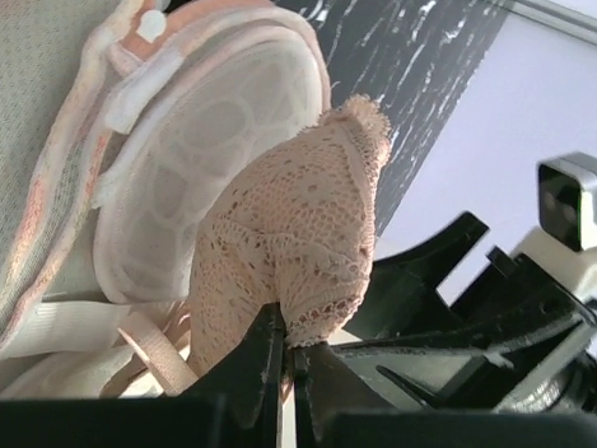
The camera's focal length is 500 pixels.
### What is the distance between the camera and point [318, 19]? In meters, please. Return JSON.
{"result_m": 0.287}

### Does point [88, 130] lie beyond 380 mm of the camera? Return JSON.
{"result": false}

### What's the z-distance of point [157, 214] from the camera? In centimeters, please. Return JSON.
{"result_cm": 20.8}

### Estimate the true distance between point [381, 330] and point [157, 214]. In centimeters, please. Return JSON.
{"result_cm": 16.5}

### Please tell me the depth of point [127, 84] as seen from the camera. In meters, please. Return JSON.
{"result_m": 0.160}

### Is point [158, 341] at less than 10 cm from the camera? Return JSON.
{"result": false}

